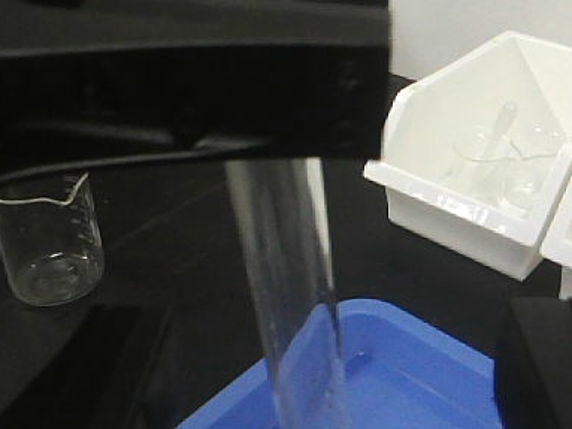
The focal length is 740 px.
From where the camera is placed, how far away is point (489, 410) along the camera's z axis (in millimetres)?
454

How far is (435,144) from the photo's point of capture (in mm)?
639

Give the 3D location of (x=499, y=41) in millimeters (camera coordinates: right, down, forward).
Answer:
(211, -171, 707)

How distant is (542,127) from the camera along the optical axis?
0.700 metres

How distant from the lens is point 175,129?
10.5cm

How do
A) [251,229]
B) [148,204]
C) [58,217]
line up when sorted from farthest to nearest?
[148,204] > [58,217] > [251,229]

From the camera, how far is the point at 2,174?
11.0cm

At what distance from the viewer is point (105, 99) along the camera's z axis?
0.101 metres

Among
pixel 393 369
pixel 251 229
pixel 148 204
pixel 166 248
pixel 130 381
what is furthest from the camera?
pixel 148 204

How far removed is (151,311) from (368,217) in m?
0.573

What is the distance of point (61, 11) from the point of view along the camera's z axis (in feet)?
0.335

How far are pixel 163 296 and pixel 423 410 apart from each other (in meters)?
0.224

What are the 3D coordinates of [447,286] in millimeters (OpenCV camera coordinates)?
(128, 58, 586)

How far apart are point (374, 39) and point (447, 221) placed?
51.4 centimetres

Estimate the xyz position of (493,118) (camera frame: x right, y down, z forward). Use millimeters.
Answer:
(203, -93, 704)

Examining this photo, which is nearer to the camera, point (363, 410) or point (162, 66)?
point (162, 66)

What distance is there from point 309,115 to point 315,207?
4.3cm

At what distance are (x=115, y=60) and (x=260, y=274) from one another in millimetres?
66

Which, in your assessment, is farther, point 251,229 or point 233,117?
point 251,229

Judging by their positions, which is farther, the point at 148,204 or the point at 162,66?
the point at 148,204

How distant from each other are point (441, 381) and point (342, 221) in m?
0.226

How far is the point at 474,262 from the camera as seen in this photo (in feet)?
1.991

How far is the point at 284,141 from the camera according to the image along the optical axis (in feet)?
0.353
